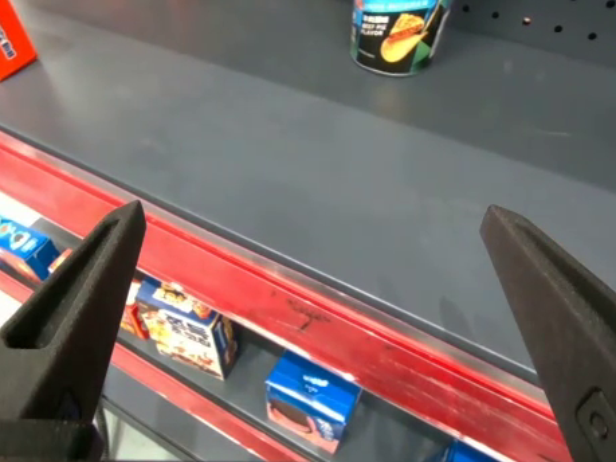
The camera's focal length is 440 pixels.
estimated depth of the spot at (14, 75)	31.5 cm
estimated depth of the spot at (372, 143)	29.2 cm
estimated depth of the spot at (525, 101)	33.3 cm
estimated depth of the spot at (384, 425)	53.2 cm
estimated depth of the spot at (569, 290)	9.5 cm
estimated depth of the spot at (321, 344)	23.1 cm
